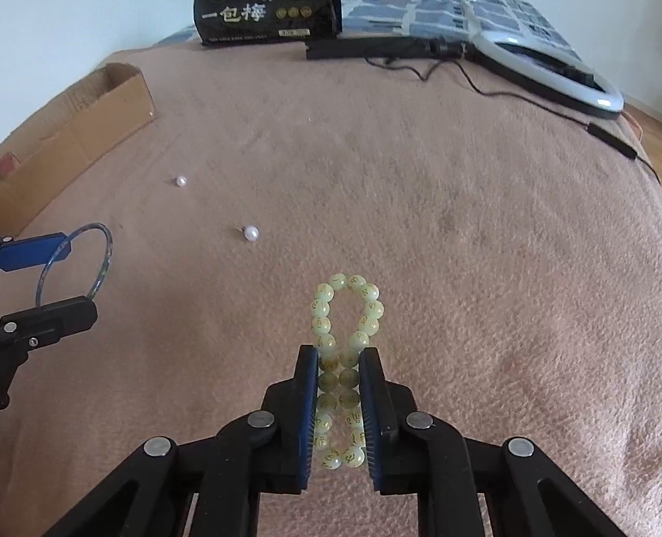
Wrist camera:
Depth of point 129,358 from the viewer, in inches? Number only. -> 6.7
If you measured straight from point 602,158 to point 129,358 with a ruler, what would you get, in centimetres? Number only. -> 44.4
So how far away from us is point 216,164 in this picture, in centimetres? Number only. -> 26.0
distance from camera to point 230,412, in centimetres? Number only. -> 15.2
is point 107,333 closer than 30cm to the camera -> yes
